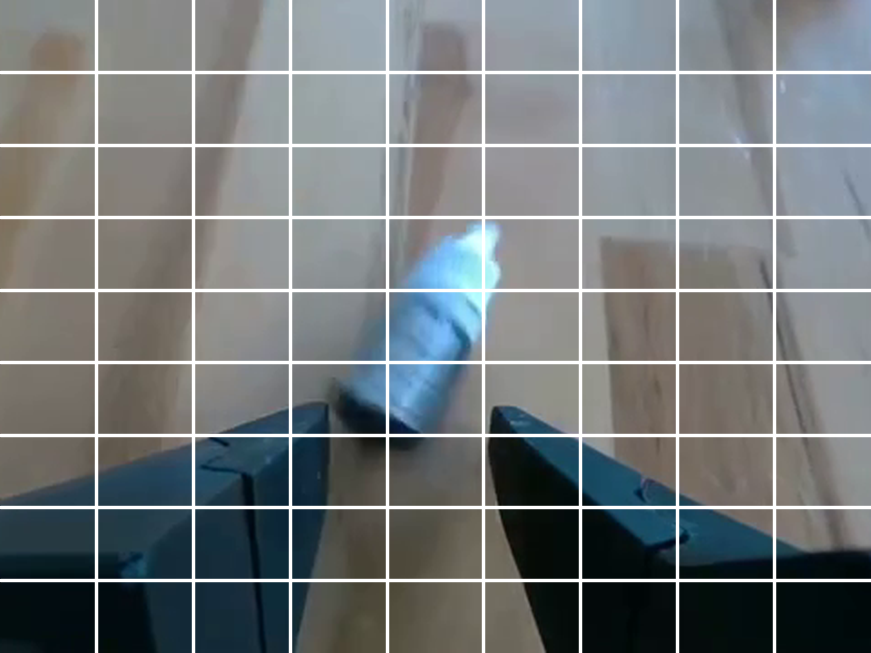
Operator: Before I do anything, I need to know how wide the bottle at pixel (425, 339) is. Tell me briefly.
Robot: The bottle at pixel (425, 339): about 1.8 cm.
